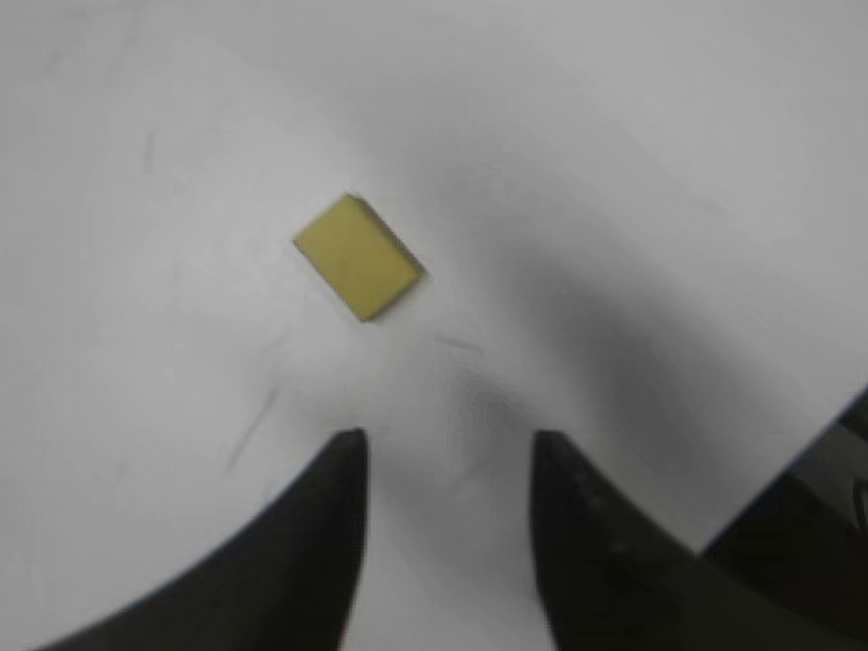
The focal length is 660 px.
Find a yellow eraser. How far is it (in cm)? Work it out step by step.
Pixel: (360, 257)
Endpoints: (322, 213), (398, 302)
Span in pixels = sqrt((398 - 322)^2 + (302 - 213)^2) = 117 px
Physical span: about 3.2 cm
Distance = focal length * physical span / span in pixels = 660 * 3.2 / 117 = 18.1 cm
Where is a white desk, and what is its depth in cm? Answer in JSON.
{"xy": [651, 163], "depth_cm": 19.5}
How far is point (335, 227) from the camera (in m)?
0.185
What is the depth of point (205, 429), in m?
0.198
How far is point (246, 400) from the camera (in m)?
0.198
